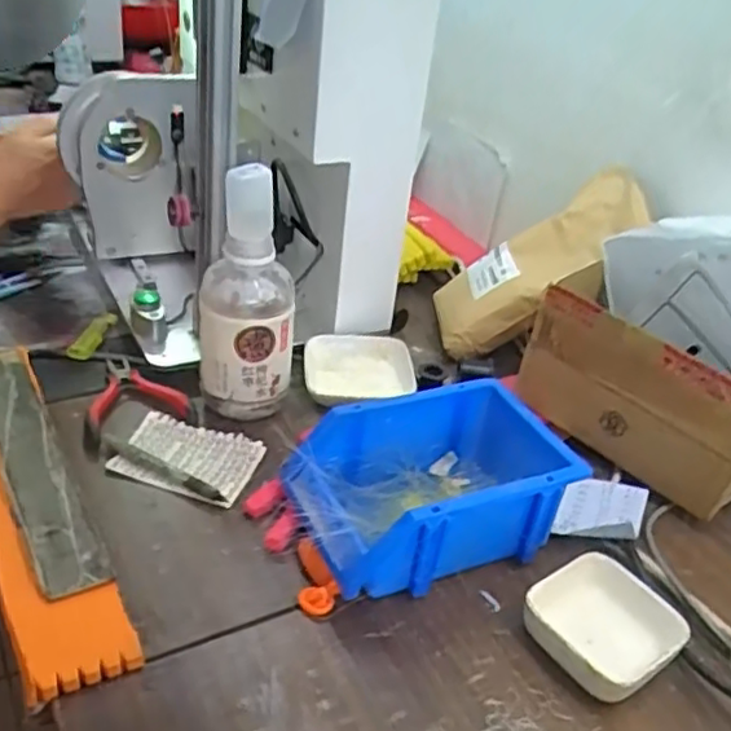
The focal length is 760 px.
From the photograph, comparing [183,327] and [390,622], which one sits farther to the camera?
[183,327]

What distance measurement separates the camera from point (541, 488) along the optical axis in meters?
0.499

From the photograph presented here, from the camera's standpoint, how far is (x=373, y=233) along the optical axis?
703mm

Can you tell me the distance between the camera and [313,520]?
1.609 ft

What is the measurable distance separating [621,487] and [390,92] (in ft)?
1.229

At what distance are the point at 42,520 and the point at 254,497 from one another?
14.6 cm

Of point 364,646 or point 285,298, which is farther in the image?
point 285,298

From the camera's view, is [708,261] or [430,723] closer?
[430,723]

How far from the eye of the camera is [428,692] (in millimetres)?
450

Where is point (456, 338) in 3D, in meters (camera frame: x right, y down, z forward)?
(0.090, -0.027, 0.755)

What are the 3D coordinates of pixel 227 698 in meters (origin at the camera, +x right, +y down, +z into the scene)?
(-0.079, 0.190, 0.428)

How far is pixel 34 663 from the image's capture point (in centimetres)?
41.6

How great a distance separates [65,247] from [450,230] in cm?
49.9

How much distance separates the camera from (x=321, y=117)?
0.614 meters

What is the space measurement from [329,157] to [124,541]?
1.163 feet

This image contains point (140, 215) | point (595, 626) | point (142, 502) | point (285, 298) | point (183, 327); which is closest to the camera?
point (595, 626)

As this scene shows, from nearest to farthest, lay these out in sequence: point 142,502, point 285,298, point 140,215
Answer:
point 142,502 < point 285,298 < point 140,215

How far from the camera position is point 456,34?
34.04 inches

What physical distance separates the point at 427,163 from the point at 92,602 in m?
0.776

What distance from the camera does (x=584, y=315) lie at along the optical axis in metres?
0.613

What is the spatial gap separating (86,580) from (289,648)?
0.440ft

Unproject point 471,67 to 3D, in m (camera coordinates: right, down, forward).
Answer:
(0.127, -0.355, 0.919)

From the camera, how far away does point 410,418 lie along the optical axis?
579 millimetres
